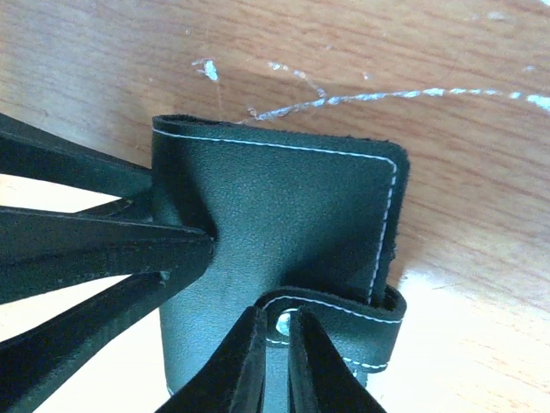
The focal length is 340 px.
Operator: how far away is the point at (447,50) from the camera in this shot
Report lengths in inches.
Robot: about 3.3 inches
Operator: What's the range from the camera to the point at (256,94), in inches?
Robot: about 4.0 inches
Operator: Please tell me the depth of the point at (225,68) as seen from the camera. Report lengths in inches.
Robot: about 4.0 inches
